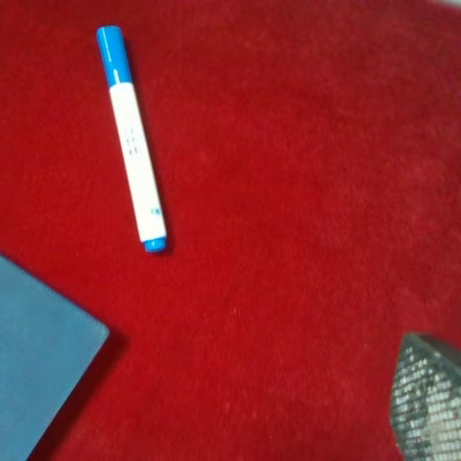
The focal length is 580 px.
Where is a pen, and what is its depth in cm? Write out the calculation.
Position in the image: (135, 153)
Edge pixels: (108, 26), (156, 251)
Apparent size = sqrt((156 - 108)**2 + (251 - 26)**2) = 230 px
Actual size ~ 14.6 cm
Distance from the camera = focal length * actual size / apparent size = 580 * 14.6 / 230 = 36.8 cm
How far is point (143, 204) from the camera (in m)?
0.359
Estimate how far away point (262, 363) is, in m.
0.372
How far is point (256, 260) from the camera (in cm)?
38.0
